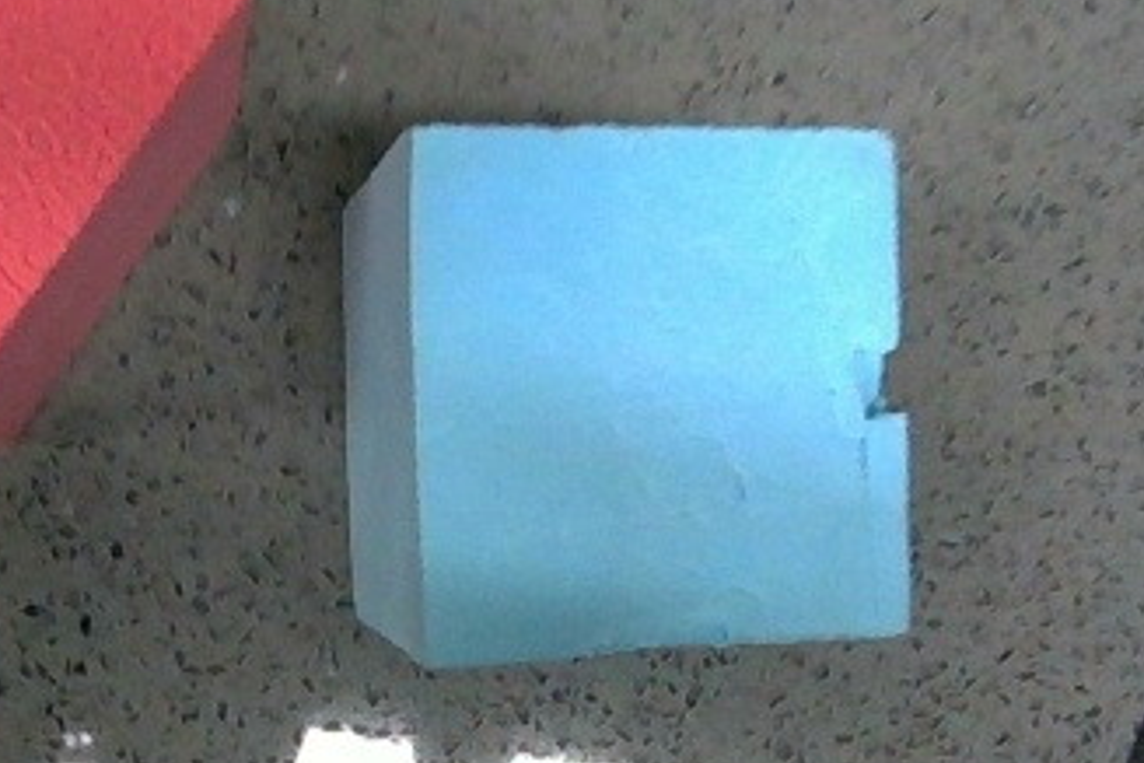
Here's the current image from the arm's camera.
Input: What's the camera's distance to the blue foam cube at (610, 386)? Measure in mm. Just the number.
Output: 158
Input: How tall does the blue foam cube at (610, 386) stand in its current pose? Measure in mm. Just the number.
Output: 60
